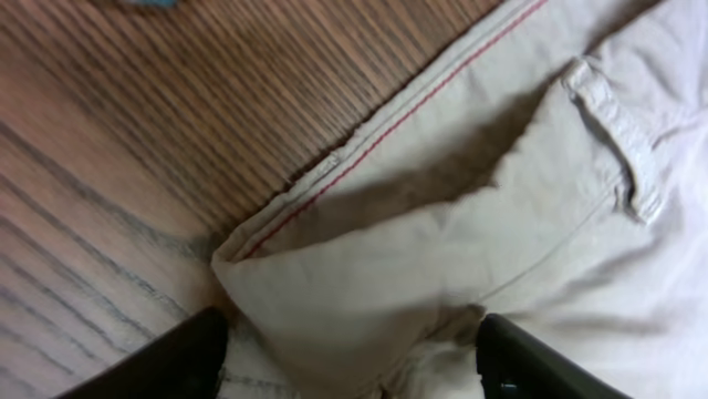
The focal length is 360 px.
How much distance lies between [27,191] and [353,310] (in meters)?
0.09

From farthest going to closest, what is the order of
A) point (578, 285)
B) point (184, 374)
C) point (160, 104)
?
point (578, 285)
point (160, 104)
point (184, 374)

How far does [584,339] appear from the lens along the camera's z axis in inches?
4.75

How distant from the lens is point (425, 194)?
111 mm

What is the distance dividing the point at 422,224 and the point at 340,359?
0.04 metres

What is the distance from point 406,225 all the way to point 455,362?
0.04 meters

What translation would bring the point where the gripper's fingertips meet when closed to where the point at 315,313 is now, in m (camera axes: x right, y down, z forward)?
(-0.010, -0.003, 0.004)

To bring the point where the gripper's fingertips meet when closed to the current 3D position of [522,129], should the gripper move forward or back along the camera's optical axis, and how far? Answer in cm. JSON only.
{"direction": "forward", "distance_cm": 2.1}

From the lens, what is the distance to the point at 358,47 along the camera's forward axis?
103 mm

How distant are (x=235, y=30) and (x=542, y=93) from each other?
0.10 metres

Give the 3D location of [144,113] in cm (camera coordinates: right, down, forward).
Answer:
(-5.5, -2.3, 9.3)

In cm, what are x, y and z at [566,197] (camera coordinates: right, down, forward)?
(6.6, -0.1, 11.2)

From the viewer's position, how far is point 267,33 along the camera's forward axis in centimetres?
9.7

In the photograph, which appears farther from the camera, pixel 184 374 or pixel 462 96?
pixel 462 96

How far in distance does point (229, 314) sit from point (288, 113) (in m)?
0.06

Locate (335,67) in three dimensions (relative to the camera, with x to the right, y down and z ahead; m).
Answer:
(-0.006, -0.038, 0.102)

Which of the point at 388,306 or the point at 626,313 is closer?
the point at 388,306

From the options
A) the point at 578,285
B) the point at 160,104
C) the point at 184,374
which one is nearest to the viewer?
the point at 184,374

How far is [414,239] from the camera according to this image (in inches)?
3.98

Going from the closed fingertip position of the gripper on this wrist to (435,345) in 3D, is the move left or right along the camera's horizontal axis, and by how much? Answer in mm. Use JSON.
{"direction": "right", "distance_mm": 25}

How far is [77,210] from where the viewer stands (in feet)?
0.30

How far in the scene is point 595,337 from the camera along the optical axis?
0.12 metres

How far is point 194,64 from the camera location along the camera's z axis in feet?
0.31

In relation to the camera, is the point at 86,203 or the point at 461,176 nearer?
the point at 86,203

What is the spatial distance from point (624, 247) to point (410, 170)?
0.08 m

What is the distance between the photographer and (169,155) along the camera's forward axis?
95mm

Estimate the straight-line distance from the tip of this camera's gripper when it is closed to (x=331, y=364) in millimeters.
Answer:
16
